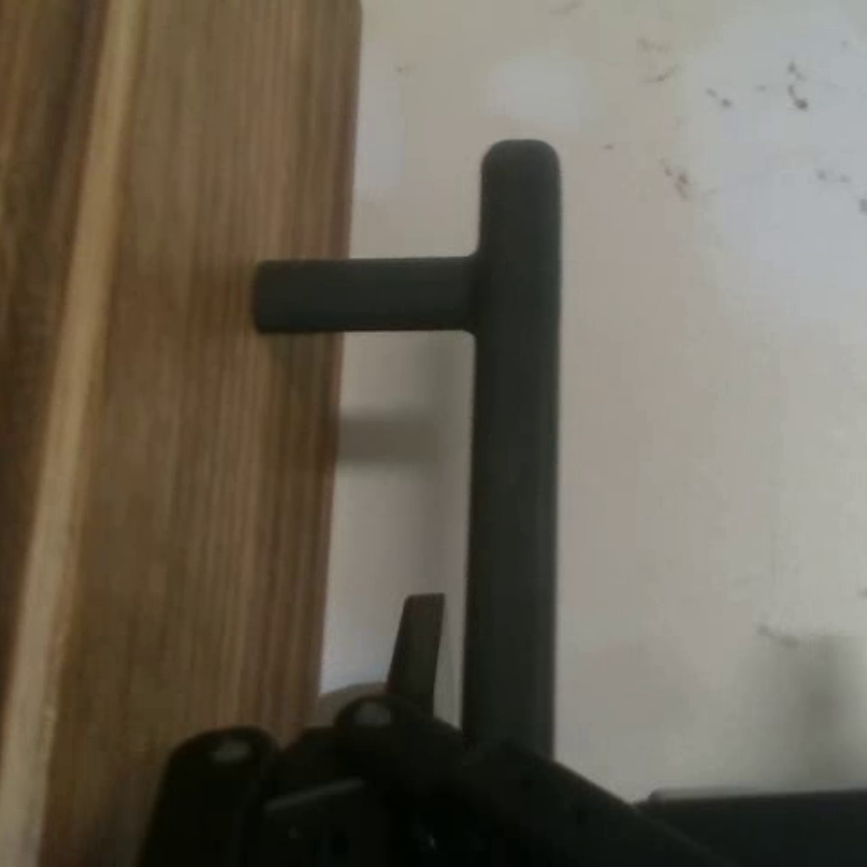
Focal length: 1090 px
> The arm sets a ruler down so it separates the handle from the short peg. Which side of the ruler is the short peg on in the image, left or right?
Left
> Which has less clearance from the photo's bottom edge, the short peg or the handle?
The handle
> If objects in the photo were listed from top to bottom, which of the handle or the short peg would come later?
The handle
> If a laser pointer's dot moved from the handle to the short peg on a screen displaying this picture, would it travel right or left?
Left
